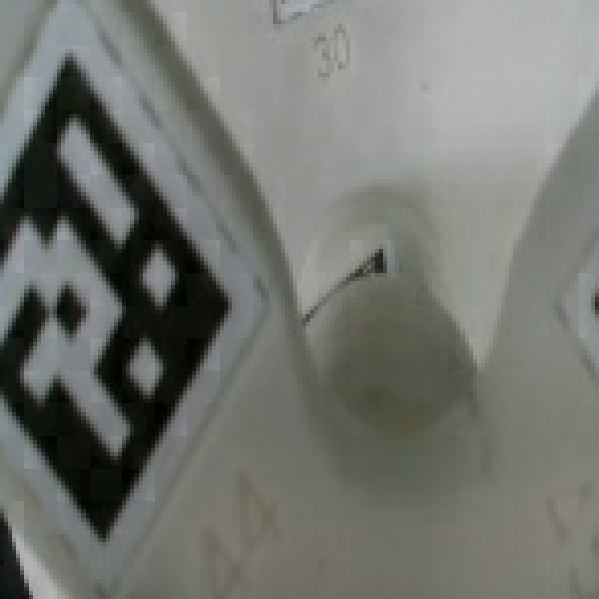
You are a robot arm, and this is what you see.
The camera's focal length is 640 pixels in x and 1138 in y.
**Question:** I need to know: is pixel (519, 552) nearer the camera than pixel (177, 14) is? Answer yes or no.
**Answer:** yes

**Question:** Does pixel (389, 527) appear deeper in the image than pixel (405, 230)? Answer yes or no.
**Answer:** no

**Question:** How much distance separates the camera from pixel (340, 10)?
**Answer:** roughly 16.7cm

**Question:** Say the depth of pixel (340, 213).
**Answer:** roughly 17.4cm

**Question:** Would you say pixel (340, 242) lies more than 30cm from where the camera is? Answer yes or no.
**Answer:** no

